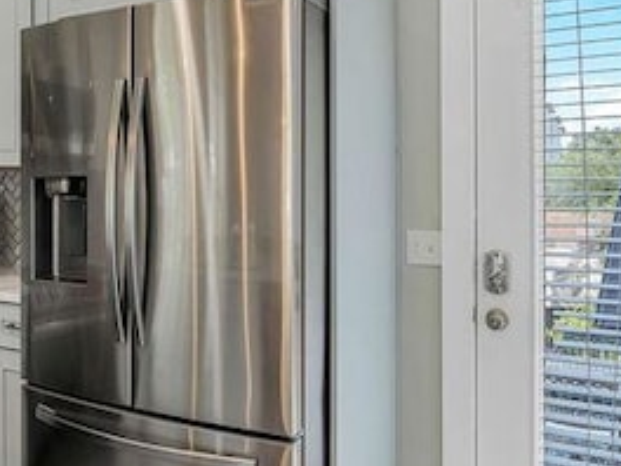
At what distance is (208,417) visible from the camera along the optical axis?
2.01m

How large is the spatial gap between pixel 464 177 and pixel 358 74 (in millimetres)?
575

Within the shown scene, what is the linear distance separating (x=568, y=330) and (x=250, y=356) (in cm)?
109

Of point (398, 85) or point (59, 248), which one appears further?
point (398, 85)

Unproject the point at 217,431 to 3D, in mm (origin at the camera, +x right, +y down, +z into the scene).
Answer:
(-260, 540, 2005)

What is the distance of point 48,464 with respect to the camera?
2255 mm

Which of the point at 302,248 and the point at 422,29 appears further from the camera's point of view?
the point at 422,29

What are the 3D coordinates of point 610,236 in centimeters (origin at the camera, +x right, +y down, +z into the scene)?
(88, 0, 245)

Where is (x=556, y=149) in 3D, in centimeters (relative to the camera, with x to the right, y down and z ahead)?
(75, -27, 250)

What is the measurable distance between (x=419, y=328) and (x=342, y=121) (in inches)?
36.1

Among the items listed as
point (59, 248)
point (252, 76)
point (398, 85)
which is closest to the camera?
point (252, 76)

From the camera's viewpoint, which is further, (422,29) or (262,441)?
(422,29)

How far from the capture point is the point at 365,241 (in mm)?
2335

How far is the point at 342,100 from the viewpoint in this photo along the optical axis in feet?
6.93

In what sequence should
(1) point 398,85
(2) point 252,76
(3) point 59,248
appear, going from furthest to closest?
(1) point 398,85 > (3) point 59,248 > (2) point 252,76

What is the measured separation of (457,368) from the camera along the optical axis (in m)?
2.63

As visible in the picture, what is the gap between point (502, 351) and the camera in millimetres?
2587

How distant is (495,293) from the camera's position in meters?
2.59

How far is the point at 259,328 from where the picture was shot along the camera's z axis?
77.0 inches

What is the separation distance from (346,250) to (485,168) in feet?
2.22

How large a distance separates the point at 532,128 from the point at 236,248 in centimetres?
111

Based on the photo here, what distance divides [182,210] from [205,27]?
51 centimetres

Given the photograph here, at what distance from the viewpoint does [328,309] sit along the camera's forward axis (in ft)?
6.88
